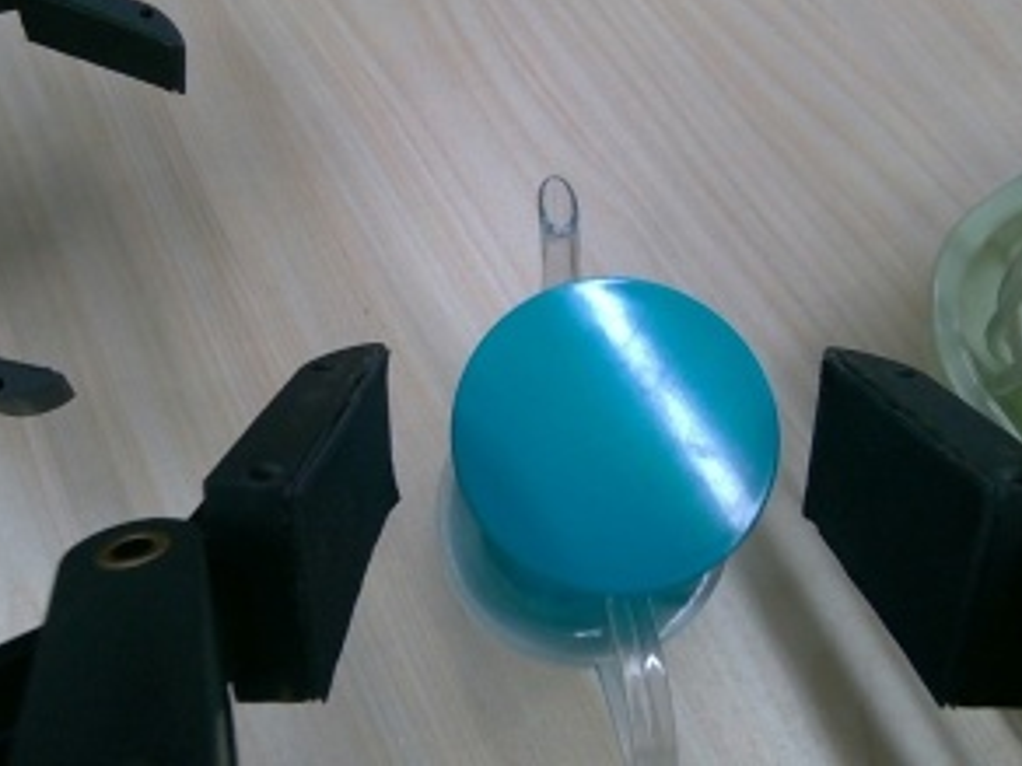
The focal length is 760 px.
Estimate depth: the blue lid at pixel (617, 414).
A. 6 centimeters
B. 16 centimeters
C. 10 centimeters
D. 26 centimeters
C
Would a ruler show the blue lid at pixel (617, 414) as wider than 1.9 centimeters?
A. Yes
B. No
A
